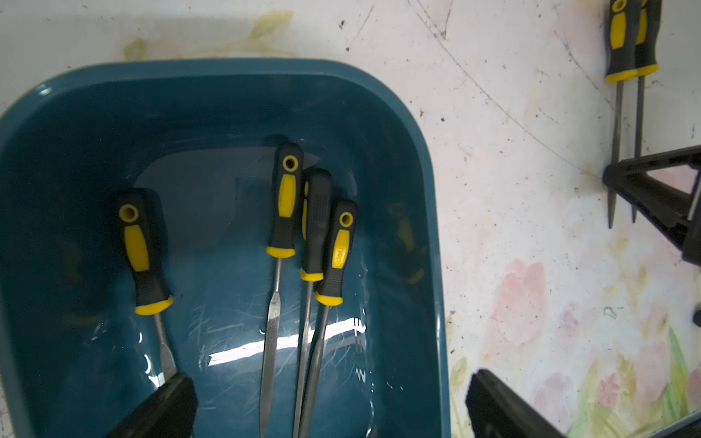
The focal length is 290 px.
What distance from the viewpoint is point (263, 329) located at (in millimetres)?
175

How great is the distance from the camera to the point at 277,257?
0.537 ft

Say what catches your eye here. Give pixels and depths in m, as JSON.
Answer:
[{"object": "teal plastic storage box", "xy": [427, 197], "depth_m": 0.132}]

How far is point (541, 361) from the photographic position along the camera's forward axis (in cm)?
25.5

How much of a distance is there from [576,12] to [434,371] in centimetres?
27.4

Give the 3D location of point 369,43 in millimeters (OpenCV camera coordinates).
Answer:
(11, -105, 187)

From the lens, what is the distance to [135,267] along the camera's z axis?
0.458ft

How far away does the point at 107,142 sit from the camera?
4.81 inches

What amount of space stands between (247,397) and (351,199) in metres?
0.132

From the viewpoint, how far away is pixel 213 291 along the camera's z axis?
164 mm

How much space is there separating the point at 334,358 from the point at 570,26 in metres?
0.293

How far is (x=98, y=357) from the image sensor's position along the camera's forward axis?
0.133 metres

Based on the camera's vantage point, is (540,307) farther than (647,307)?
No

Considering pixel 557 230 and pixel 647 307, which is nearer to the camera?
pixel 557 230

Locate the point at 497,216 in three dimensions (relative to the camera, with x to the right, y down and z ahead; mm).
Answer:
(111, -1, 229)

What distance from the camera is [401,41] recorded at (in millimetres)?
194

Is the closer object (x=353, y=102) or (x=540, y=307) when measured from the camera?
(x=353, y=102)

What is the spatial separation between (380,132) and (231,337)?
0.140m
